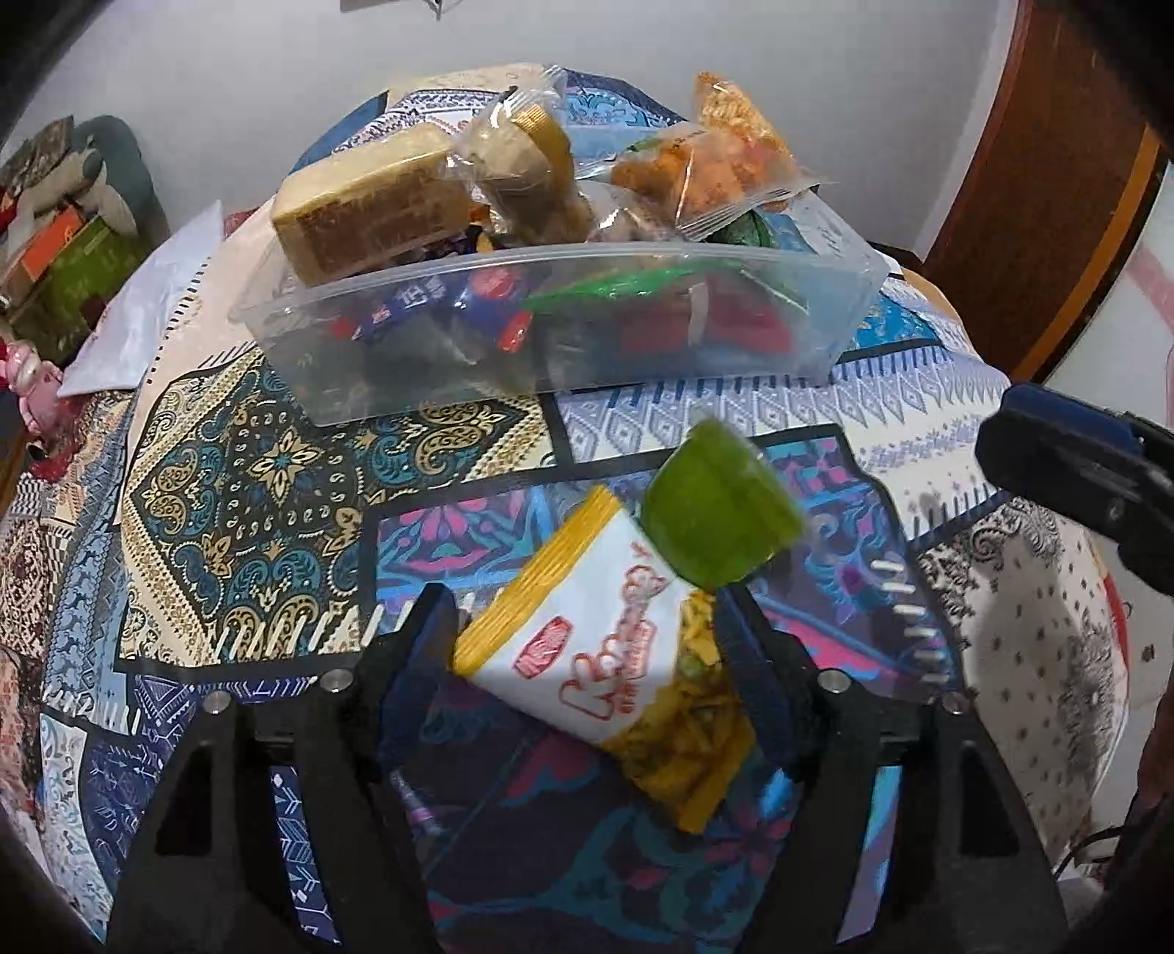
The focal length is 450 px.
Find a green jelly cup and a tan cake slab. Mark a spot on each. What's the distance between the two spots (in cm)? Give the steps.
Green jelly cup: pixel (711, 514), depth ≈ 11.8 cm
Tan cake slab: pixel (367, 197), depth ≈ 12.2 cm
Difference across the image ≈ 15.4 cm
Depth difference = 12.2 - 11.8 = 0.4 cm
Straight-line distance = sqrt(difference across the image^2 + depth difference^2) = sqrt(15.4^2 + 0.4^2) = 15.4 cm
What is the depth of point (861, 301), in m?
0.157
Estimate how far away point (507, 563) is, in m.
0.143
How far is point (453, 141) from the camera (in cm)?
12.5
